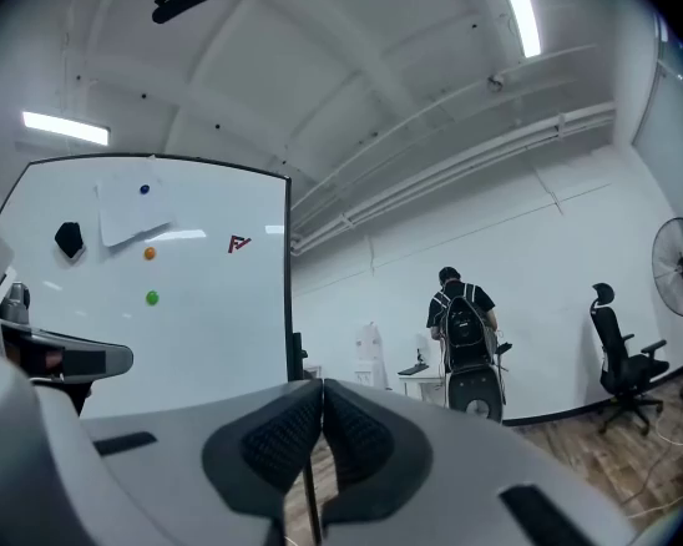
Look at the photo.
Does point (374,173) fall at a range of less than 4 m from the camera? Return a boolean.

true

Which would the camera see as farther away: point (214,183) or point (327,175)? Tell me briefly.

It would be point (327,175).

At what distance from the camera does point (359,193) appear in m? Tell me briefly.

It's roughly 3.13 m from the lens.

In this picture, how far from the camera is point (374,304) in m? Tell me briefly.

The depth is 2.74 m.

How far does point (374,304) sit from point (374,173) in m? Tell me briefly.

Close to 2.04 m.

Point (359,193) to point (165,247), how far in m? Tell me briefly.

Somewhere around 3.14 m.

